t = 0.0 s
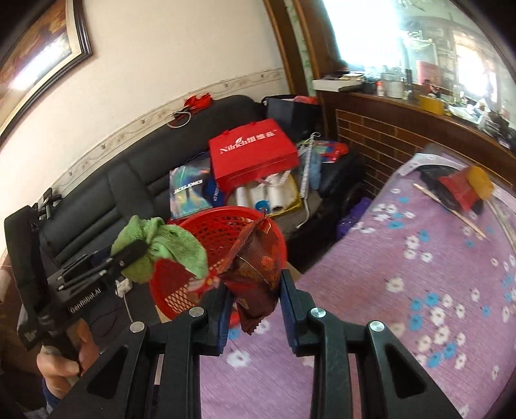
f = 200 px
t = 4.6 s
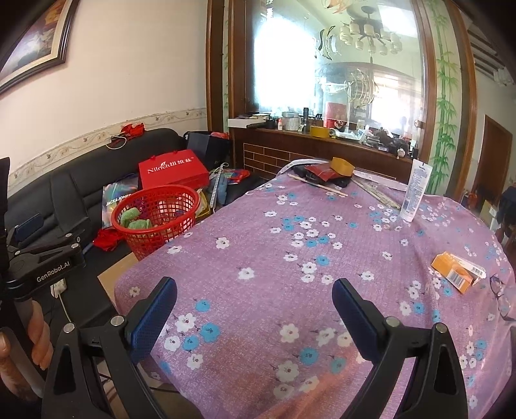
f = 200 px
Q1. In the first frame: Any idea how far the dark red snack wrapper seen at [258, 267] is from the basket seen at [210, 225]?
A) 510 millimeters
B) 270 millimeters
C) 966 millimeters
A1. B

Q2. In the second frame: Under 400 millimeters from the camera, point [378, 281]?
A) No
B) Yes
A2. B

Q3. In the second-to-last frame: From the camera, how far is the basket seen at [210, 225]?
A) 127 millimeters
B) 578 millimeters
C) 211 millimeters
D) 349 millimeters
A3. D

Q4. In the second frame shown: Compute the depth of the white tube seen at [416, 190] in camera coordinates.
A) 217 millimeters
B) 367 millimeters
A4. B

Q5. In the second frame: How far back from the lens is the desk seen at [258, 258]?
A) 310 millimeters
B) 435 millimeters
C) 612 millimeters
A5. A

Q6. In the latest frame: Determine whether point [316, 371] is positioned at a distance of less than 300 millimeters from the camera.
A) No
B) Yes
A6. B

